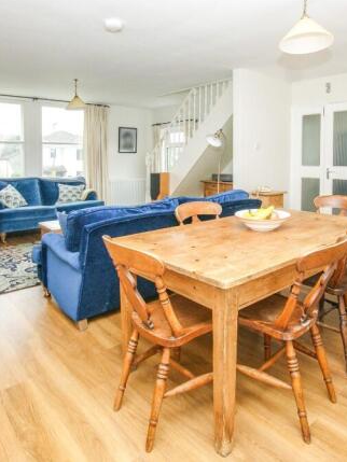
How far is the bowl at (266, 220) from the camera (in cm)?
197.0
